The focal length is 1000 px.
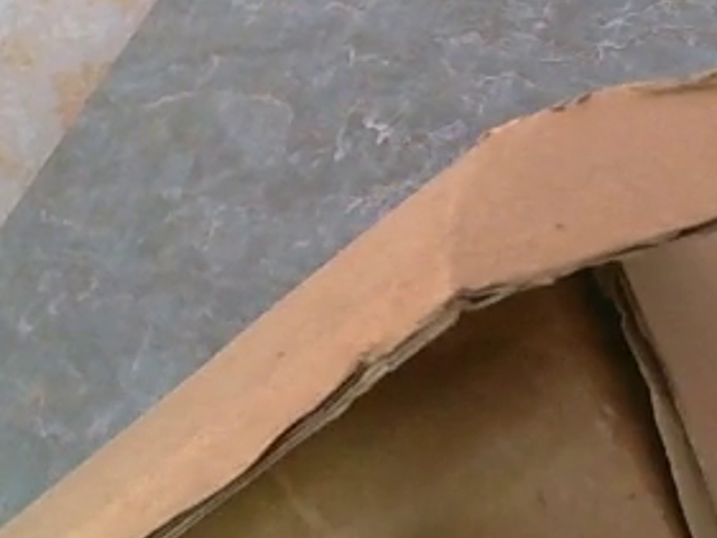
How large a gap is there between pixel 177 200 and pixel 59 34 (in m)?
0.262

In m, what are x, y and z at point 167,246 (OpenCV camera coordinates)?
(-0.091, -0.011, 0.518)

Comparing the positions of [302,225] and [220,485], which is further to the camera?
[302,225]

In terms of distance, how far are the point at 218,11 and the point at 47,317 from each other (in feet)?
0.637

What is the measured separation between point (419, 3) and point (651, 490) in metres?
0.384

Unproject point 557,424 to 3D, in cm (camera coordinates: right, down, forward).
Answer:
(1.9, 1.5, 9.3)

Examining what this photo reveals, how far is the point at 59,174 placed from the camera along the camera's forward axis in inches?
25.66

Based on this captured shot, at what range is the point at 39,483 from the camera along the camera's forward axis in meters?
0.510

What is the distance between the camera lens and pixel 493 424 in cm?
9.7

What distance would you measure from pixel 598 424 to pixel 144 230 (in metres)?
0.471

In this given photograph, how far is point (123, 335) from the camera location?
513 millimetres

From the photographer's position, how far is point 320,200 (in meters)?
0.437

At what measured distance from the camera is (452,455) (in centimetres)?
9.9

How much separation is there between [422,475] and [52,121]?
700 millimetres

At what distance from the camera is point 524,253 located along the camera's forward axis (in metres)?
0.083

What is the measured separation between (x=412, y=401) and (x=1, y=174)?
70.5 centimetres

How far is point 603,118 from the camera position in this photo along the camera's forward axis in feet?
0.335

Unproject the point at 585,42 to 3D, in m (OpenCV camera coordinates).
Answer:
(0.083, -0.083, 0.356)

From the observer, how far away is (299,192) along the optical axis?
452 mm
